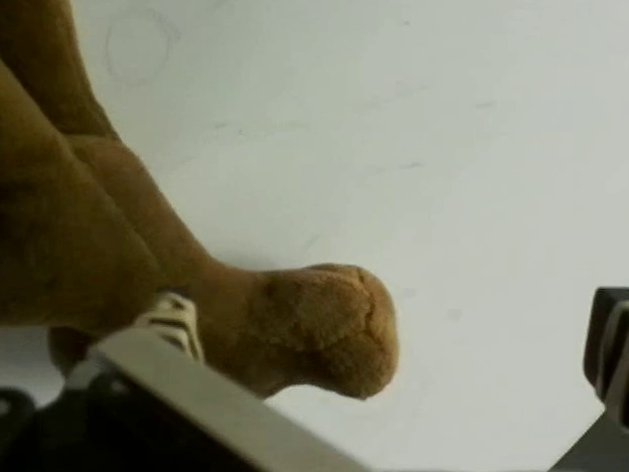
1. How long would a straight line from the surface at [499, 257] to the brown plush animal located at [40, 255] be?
17.1 cm
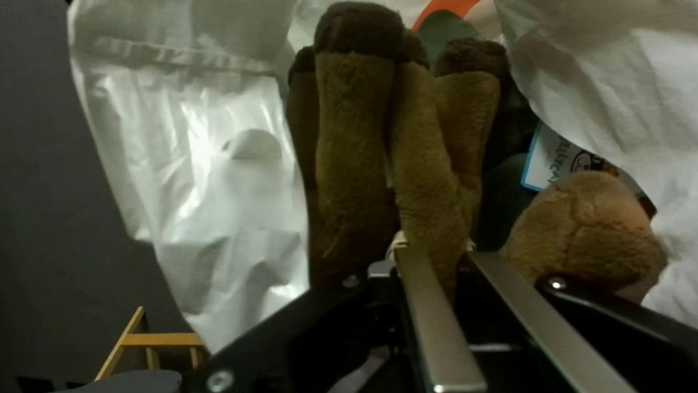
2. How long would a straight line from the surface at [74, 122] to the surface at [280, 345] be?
208.9 cm
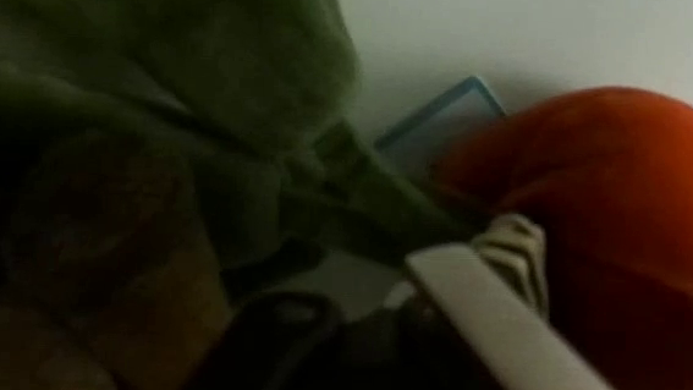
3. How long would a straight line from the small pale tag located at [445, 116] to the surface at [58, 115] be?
7.8 cm
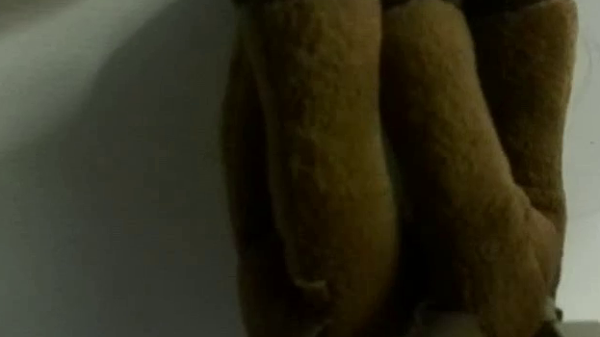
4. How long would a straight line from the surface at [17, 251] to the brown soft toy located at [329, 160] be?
11.7 cm
